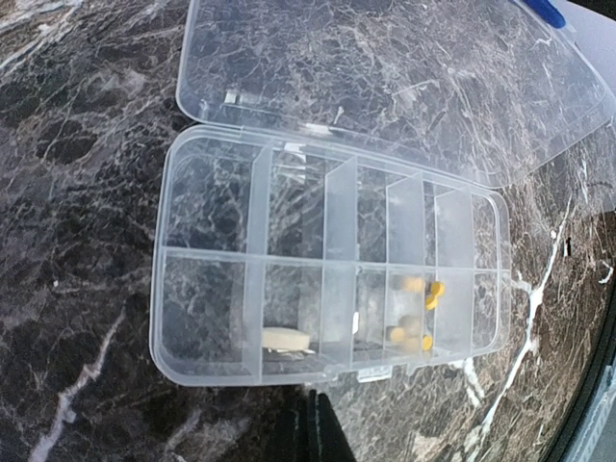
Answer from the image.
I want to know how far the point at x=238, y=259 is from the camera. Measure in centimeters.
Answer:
Roughly 9.5 cm
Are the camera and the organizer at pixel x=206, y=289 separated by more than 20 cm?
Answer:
Nope
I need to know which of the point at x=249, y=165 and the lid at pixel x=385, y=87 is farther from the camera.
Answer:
The lid at pixel x=385, y=87
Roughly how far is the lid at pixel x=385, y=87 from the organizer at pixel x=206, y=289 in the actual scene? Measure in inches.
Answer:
Roughly 4.2 in
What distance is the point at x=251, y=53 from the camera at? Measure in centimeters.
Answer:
Roughly 10.6 cm
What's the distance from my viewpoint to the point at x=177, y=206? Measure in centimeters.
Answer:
Roughly 9.0 cm
